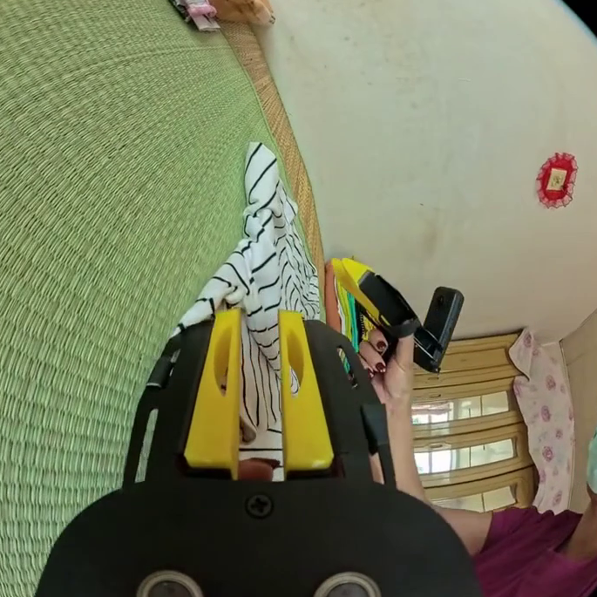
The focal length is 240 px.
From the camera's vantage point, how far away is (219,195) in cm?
22.5

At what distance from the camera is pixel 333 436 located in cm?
6.6

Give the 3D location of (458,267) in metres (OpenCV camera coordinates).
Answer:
(0.864, -0.180, 1.177)

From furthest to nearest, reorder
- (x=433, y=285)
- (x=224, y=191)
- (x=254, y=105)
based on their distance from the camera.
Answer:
(x=433, y=285), (x=254, y=105), (x=224, y=191)

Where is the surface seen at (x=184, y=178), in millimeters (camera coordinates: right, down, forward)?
(-86, -97, 166)

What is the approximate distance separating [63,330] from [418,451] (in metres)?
2.105

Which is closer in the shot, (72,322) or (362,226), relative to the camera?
(72,322)

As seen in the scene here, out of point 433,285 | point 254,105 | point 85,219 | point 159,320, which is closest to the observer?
point 85,219

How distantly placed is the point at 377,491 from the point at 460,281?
5.051 feet

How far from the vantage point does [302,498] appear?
0.045 m

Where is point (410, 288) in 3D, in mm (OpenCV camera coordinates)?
(650, -64, 1365)

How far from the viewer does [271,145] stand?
1.430 ft

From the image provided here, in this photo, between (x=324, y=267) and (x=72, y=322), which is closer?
(x=72, y=322)

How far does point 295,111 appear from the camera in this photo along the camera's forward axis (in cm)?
62.4

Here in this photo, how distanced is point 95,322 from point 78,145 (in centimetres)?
9.0

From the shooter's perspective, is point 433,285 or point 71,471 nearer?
point 71,471

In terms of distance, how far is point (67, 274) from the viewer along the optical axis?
7.3 cm

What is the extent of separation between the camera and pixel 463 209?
2.900 ft

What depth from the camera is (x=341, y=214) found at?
961mm

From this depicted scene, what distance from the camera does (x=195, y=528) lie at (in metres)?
0.034

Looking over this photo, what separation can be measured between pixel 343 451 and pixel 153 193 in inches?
6.70

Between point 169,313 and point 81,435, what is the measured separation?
0.292 ft

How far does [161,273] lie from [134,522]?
0.134 metres
